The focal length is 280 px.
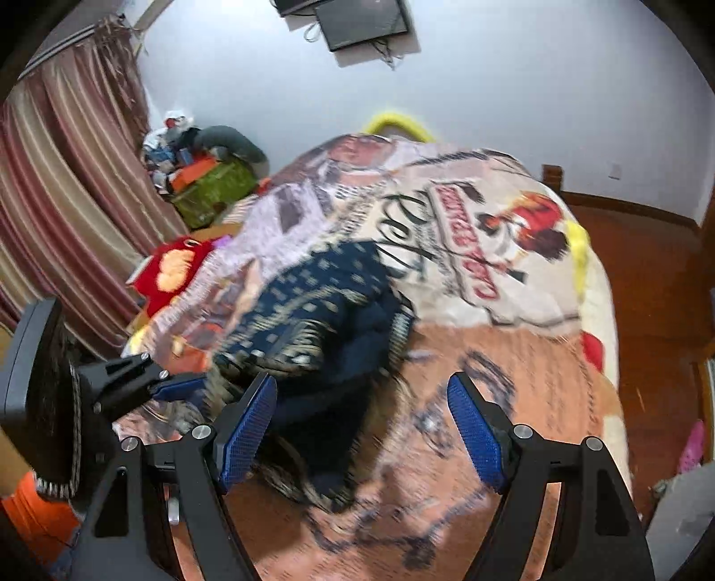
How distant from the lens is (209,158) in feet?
4.337

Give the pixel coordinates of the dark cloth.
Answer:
[322,322]

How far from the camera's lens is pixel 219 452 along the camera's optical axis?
0.062m

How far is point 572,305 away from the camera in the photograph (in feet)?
0.931

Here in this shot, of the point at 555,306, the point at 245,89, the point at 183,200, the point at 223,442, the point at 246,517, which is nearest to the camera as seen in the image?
the point at 223,442

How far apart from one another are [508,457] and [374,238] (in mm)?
369

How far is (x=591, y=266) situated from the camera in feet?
1.177

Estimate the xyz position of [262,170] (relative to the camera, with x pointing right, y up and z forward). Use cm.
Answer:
(-68.2, 90.6, 164.7)

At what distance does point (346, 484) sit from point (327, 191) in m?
0.592

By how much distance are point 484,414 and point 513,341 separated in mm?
213

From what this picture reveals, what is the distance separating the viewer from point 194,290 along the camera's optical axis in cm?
54.8

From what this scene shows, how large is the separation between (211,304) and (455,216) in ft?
1.620

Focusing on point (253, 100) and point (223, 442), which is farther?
point (253, 100)

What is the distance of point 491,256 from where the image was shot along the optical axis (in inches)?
14.23

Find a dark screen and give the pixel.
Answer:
(362, 17)

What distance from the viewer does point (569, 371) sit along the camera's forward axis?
0.686 feet

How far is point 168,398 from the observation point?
0.161 m

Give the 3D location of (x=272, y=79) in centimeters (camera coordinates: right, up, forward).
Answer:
(-49.3, 124.0, 109.6)

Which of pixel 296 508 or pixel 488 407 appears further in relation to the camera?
pixel 296 508
